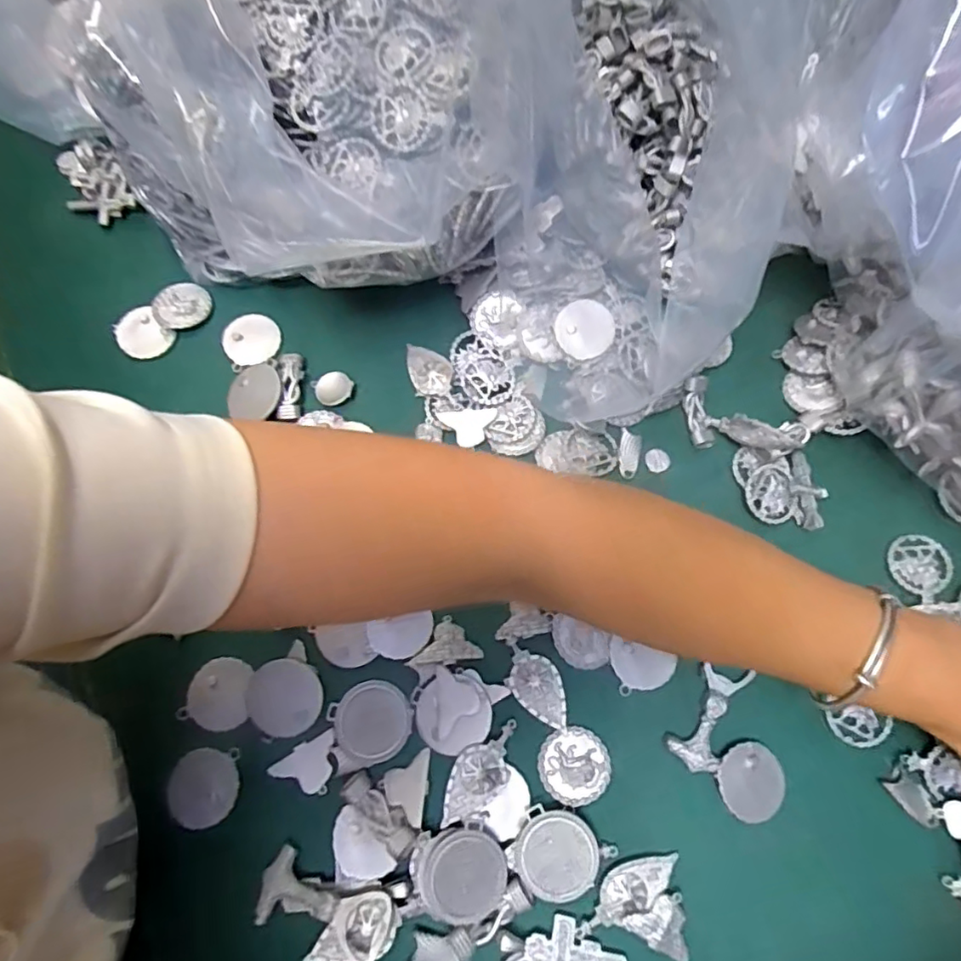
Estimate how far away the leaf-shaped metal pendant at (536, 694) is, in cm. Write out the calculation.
Edge pixels: (512, 659), (567, 714)
True span ≈ 4.3 cm
Apparent span = √((567 − 512)² + (714 − 659)²) = 78 px
Focal length ≈ 580 px
Distance = focal length × true span ÷ apparent span = 580 × 4.3 ÷ 78 = 32.0 cm
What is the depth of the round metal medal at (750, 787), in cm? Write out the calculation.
Edge pixels: (750, 740), (750, 824)
True span ≈ 4.4 cm
Apparent span = 824 − 740 = 84 px
Distance = focal length × true span ÷ apparent span = 580 × 4.4 ÷ 84 = 30.4 cm
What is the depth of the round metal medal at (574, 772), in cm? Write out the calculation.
Edge pixels: (574, 725), (574, 808)
True span ≈ 4.4 cm
Apparent span = 808 − 725 = 83 px
Distance = focal length × true span ÷ apparent span = 580 × 4.4 ÷ 83 = 30.7 cm
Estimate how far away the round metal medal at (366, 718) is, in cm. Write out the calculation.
Edge pixels: (371, 680), (371, 766)
True span ≈ 4.6 cm
Apparent span = 766 − 680 = 86 px
Distance = focal length × true span ÷ apparent span = 580 × 4.6 ÷ 86 = 31.0 cm
